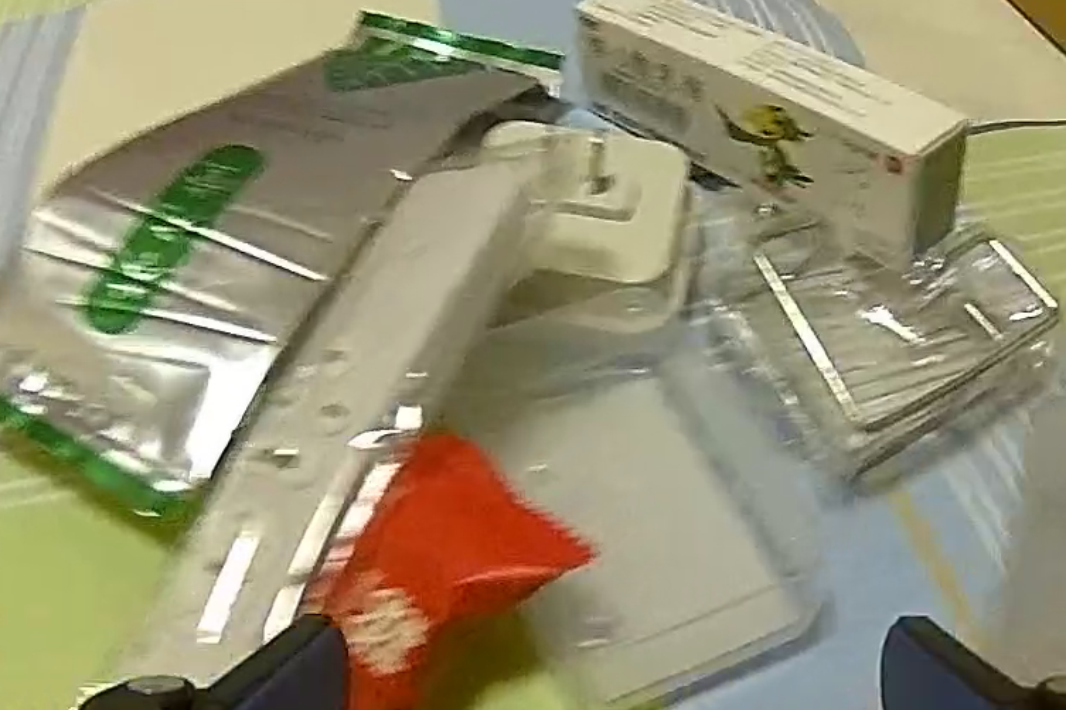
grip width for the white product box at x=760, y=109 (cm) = 4.3
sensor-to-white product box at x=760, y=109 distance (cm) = 27.2
